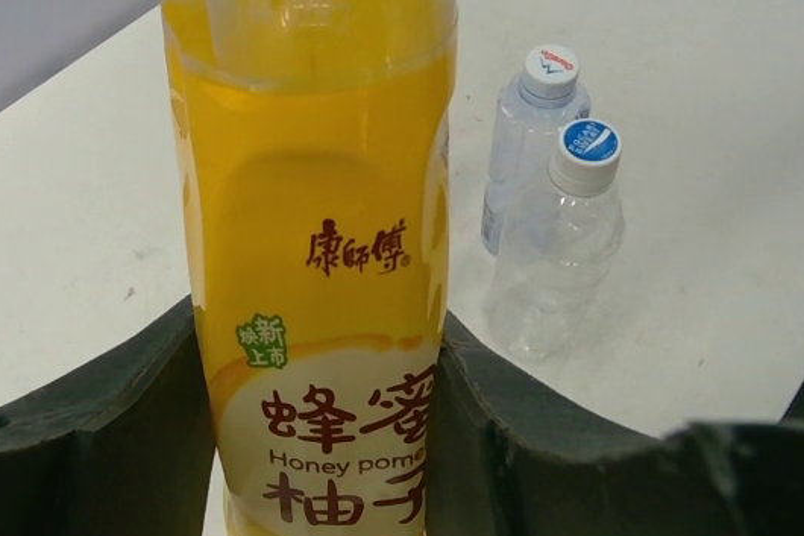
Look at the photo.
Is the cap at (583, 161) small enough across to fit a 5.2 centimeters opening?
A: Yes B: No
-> A: Yes
